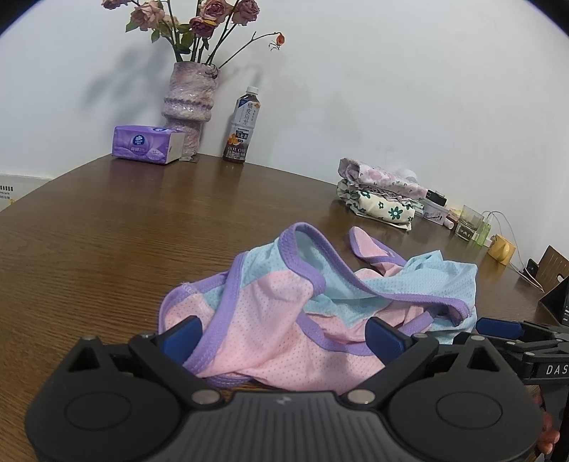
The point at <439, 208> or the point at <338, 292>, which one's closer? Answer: The point at <338, 292>
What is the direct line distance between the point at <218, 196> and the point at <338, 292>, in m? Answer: ~0.270 meters
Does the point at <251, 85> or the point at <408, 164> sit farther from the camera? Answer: The point at <408, 164>
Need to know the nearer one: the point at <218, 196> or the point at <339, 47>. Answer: The point at <218, 196>
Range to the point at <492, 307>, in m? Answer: ~0.329 meters
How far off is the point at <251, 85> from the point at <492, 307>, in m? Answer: ~0.757 meters
